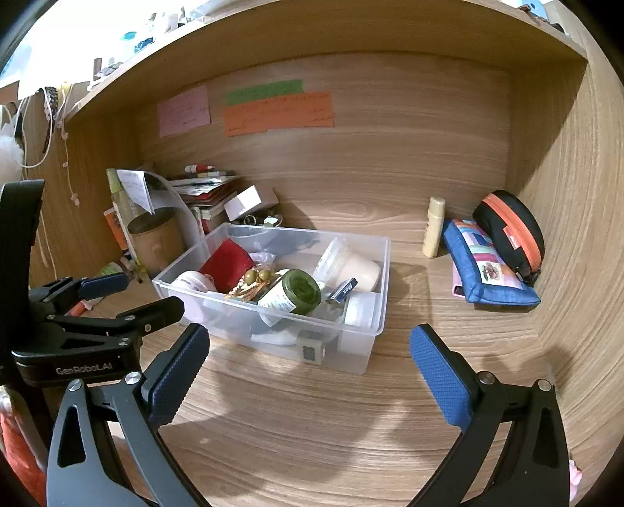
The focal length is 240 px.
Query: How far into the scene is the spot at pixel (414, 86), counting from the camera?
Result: 11.0 inches.
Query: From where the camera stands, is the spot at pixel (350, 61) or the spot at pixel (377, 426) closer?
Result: The spot at pixel (377, 426).
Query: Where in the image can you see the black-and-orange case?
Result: (511, 230)
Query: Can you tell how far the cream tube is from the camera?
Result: 13.5 inches.
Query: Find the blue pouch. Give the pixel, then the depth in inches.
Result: (487, 273), 9.2 inches
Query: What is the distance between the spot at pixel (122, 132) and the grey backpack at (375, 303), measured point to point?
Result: I can't find the grey backpack in this picture.
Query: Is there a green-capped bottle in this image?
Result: Yep.
